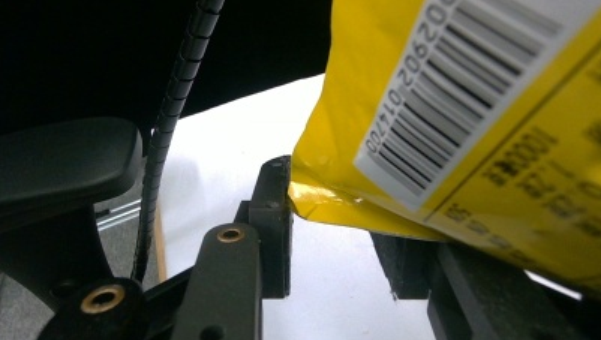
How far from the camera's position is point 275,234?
0.259ft

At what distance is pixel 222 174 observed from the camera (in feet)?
0.97

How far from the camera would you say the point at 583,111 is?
0.05 metres

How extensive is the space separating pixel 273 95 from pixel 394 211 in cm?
32.0

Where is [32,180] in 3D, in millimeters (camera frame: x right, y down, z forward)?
(-180, 7, 220)

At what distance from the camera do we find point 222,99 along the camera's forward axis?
15.71 inches

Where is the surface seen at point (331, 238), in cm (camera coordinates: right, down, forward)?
(2.3, 4.9, 23.3)

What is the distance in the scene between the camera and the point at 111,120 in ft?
0.88

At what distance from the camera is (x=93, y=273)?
0.31 m

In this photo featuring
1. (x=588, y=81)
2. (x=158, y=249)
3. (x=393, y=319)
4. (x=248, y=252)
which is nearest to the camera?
(x=588, y=81)

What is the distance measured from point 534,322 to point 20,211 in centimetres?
27.5

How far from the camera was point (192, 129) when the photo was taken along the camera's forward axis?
1.148 feet

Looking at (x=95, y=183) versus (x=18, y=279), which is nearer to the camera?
(x=95, y=183)

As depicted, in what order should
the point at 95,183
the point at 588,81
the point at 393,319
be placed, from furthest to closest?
the point at 95,183, the point at 393,319, the point at 588,81

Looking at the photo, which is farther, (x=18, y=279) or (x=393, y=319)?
(x=18, y=279)

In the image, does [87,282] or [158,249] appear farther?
[87,282]

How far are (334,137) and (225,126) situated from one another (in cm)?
29.1

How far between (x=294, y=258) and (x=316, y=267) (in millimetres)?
17

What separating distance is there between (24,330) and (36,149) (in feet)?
3.45

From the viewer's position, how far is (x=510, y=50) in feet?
0.13

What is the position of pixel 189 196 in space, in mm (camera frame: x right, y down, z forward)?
(-96, 23, 283)

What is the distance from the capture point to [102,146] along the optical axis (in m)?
0.24

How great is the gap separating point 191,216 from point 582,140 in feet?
0.85
